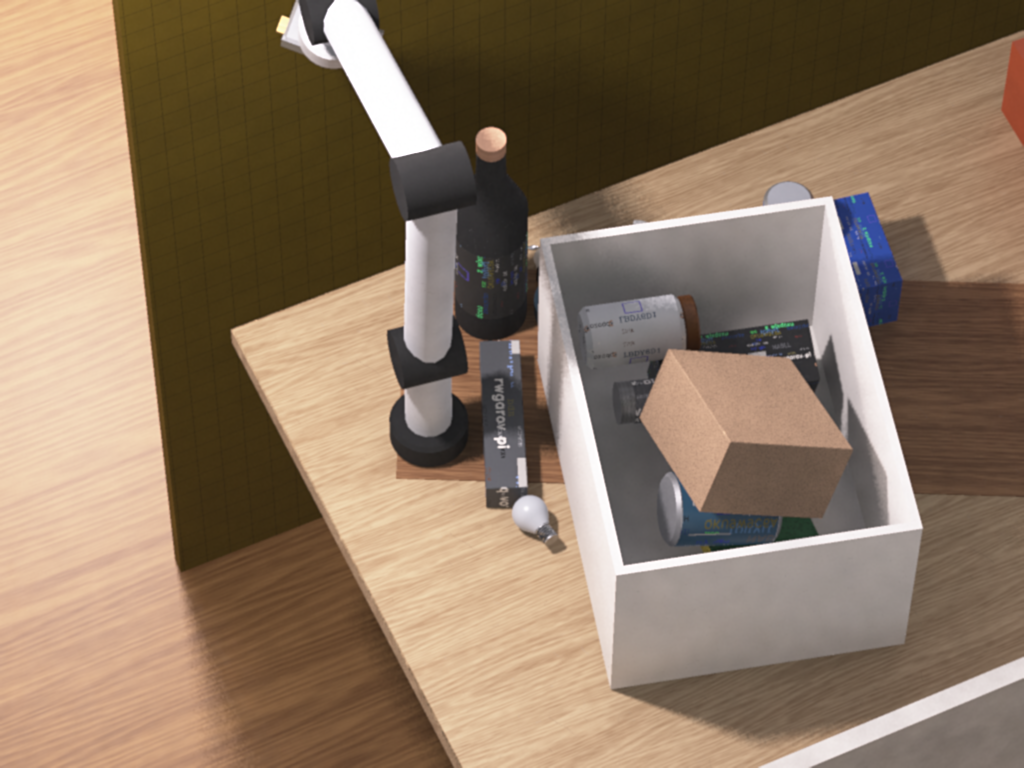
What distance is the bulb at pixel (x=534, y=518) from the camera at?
4.45 meters.
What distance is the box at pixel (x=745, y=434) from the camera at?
4.24 meters.
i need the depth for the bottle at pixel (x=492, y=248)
4.47 meters.
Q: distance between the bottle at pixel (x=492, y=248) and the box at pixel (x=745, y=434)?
0.38 meters.
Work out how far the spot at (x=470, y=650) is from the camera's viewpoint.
4.40 meters.
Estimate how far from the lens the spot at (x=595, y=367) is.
4.42 meters.
